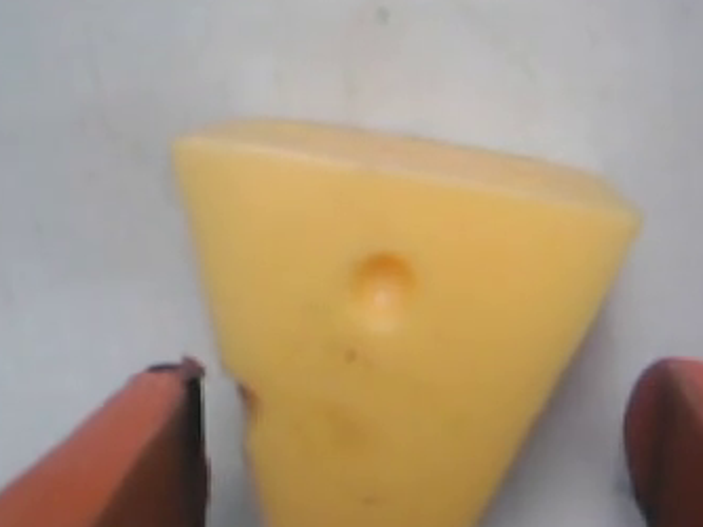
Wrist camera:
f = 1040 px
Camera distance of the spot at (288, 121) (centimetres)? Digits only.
13.9
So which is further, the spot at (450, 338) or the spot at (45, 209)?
spot at (45, 209)
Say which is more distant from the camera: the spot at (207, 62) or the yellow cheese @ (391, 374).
spot at (207, 62)
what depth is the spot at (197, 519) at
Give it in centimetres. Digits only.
12.0
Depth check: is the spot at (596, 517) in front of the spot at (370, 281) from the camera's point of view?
no
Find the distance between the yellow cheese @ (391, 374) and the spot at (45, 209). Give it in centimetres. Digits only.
6.1
